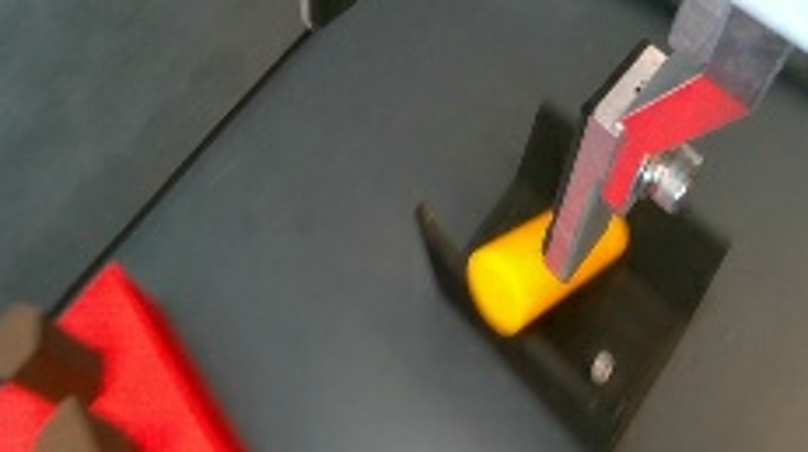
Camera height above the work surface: 12.2 inches
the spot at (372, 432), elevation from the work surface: 0.0 inches
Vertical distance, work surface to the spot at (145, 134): 1.2 inches
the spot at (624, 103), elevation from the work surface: 8.7 inches
